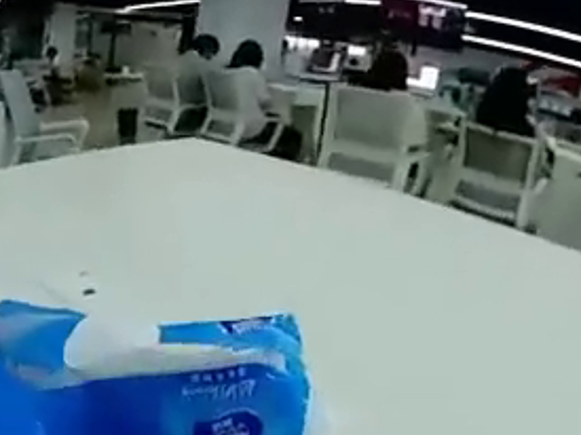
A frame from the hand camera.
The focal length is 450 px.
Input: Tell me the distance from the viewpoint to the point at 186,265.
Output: 44.0cm
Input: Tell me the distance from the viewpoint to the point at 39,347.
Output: 12.9cm
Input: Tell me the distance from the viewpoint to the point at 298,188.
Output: 75.4cm
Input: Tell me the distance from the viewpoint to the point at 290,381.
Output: 12.4cm
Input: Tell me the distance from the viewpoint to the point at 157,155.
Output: 89.1cm
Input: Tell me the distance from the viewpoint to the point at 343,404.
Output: 27.3cm
